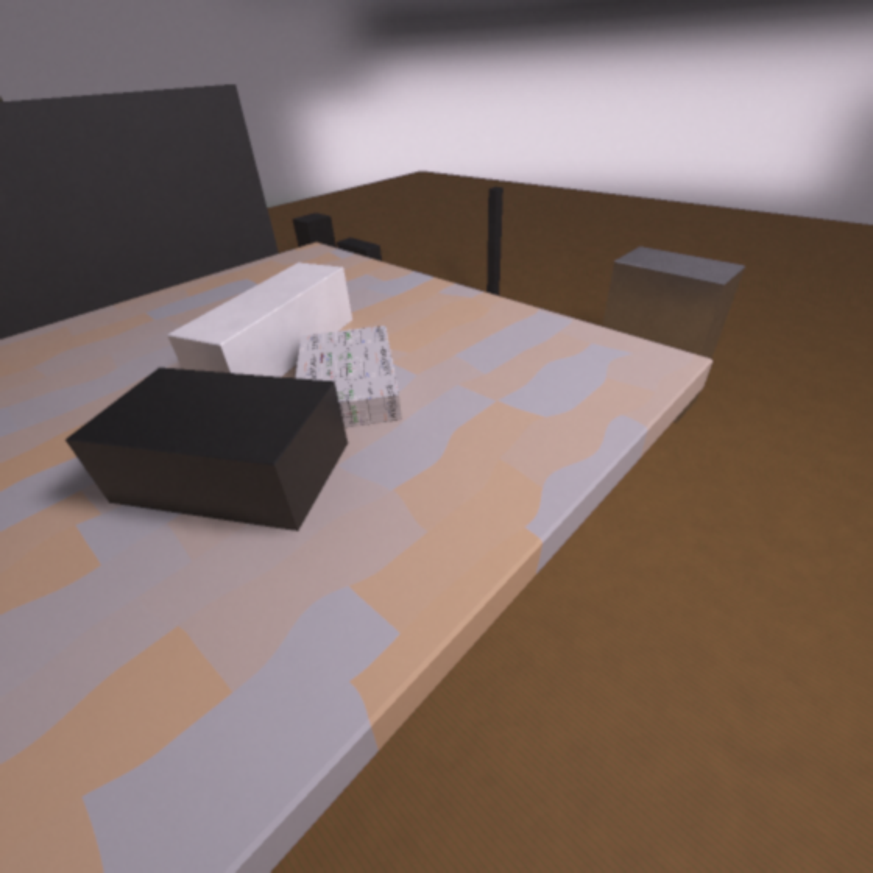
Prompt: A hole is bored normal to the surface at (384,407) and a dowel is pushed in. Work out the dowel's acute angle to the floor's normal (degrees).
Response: 90 deg

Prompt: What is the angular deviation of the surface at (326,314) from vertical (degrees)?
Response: 0 deg

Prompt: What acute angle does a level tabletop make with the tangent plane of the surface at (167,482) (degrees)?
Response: 90 deg

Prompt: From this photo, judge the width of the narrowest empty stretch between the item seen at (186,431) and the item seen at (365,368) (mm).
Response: 4 mm

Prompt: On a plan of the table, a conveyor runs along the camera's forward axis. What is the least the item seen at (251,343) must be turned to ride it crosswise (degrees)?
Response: 67 deg

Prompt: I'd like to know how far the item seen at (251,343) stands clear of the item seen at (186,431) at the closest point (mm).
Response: 30 mm

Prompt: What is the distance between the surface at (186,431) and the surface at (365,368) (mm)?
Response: 140 mm

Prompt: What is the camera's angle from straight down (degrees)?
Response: 51 deg

